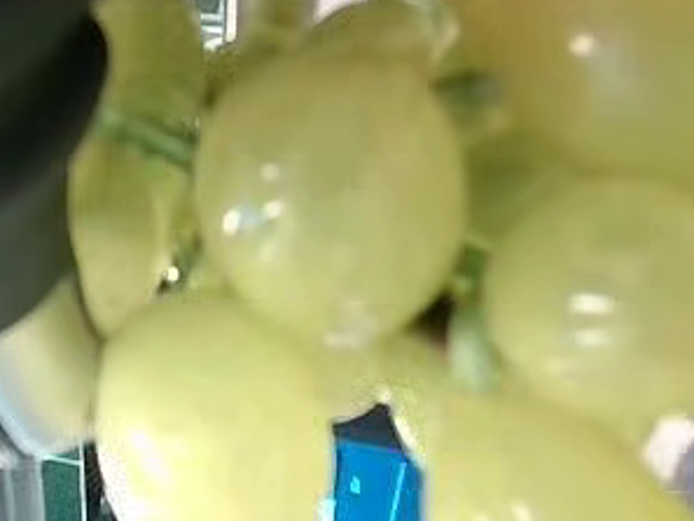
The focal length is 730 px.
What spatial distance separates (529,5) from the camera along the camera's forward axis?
7.8 cm

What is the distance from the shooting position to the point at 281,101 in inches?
3.53

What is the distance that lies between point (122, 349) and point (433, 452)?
4.8 centimetres

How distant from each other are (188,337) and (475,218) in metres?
0.05

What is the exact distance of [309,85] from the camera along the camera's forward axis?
91 mm

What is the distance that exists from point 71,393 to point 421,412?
0.178ft

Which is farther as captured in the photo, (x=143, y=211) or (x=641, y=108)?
(x=143, y=211)

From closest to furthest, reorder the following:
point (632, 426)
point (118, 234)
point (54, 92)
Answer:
point (54, 92) < point (632, 426) < point (118, 234)

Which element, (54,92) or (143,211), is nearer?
(54,92)

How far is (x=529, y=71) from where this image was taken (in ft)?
0.26

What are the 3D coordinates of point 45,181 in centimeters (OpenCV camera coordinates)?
(-3.2, -0.9, 7.5)

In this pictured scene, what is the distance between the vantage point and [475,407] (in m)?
0.09

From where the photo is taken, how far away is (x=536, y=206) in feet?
0.30

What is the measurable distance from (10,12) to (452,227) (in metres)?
0.06

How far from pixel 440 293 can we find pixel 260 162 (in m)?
0.03

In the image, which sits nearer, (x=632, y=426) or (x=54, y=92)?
(x=54, y=92)

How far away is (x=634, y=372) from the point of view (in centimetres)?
9.1

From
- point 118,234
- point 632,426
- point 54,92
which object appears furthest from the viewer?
point 118,234

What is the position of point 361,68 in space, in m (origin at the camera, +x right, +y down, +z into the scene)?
(0.001, -0.024, 0.097)

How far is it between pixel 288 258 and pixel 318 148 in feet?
0.05

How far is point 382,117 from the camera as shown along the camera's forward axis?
94mm

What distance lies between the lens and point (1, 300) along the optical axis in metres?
0.08

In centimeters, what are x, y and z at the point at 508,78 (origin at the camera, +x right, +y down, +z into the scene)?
(1.6, -1.9, 8.5)
